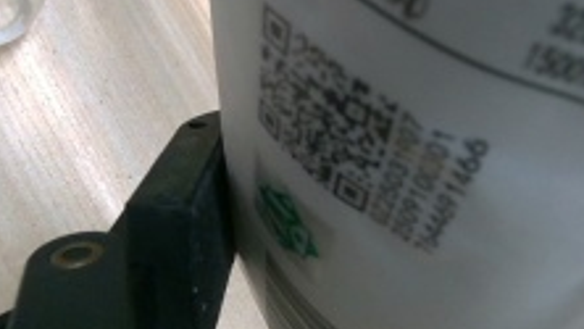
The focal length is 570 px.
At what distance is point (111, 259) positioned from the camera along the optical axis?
0.075 m

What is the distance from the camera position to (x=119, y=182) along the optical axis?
0.177m

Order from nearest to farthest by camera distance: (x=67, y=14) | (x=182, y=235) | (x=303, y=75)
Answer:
(x=303, y=75) < (x=182, y=235) < (x=67, y=14)

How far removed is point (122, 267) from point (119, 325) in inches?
0.41

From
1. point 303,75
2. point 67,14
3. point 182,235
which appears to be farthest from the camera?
point 67,14

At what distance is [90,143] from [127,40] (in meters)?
0.040

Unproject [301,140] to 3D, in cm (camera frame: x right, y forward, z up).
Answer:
(0.1, 6.2, 0.3)

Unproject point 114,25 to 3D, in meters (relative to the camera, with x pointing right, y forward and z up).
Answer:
(-0.060, 0.194, 0.047)

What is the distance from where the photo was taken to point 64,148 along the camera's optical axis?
17.1 centimetres

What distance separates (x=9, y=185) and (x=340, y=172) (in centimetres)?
12.7

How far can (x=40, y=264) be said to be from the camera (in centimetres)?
7.4

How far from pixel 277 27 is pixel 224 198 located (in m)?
0.042

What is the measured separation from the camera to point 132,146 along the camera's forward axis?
7.23 inches

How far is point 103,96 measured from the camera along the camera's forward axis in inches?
7.20

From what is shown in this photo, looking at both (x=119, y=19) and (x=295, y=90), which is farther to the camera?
(x=119, y=19)

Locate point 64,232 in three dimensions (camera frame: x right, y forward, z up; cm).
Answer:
(-6.2, 16.3, -1.8)

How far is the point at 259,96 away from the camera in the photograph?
0.064m

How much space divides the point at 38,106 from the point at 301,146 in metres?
0.131

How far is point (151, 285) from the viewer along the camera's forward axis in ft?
0.264

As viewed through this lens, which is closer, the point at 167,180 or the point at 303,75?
the point at 303,75

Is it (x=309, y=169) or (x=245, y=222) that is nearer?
(x=309, y=169)

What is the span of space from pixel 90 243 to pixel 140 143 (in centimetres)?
11.1

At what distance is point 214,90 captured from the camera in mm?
210
